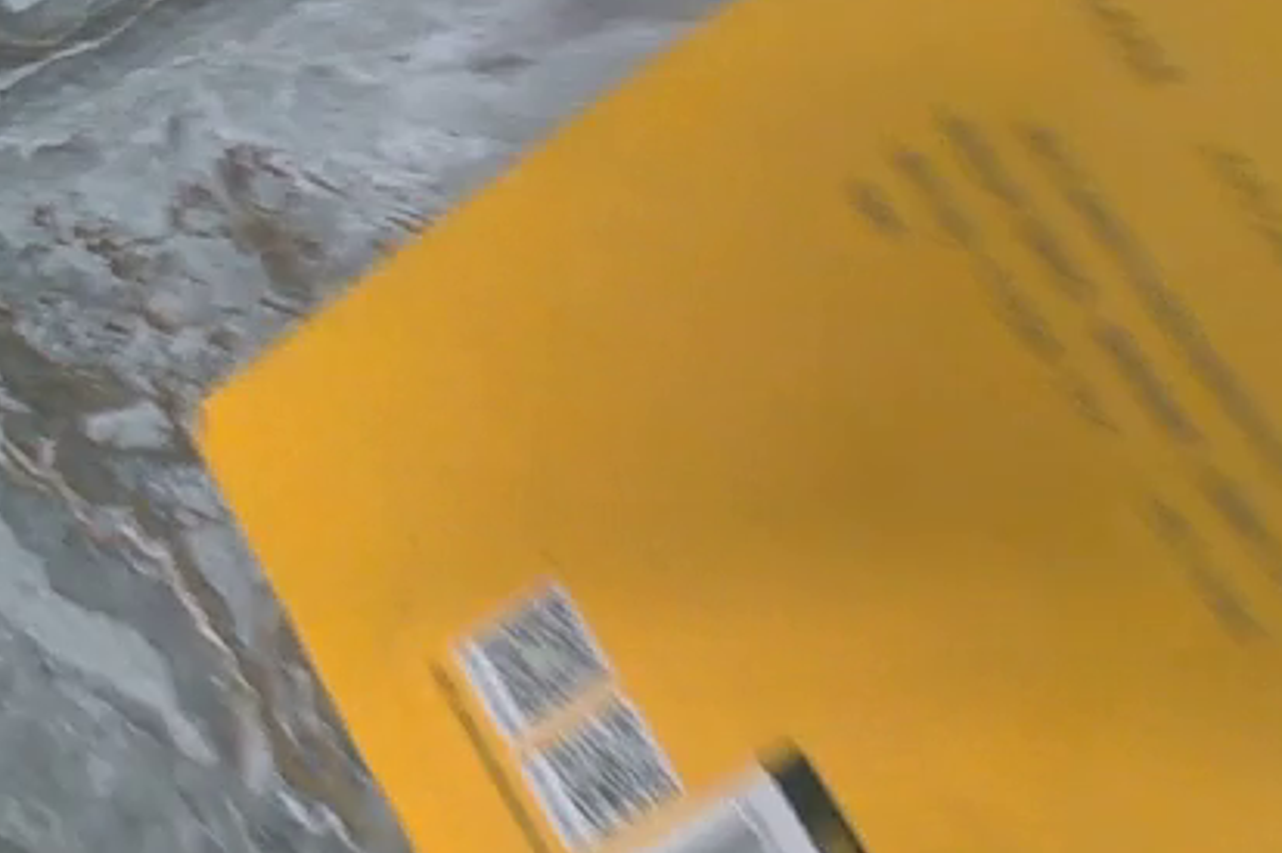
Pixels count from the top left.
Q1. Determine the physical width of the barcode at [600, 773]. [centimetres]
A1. 1.7 cm

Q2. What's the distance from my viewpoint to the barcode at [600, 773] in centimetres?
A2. 15.9 cm

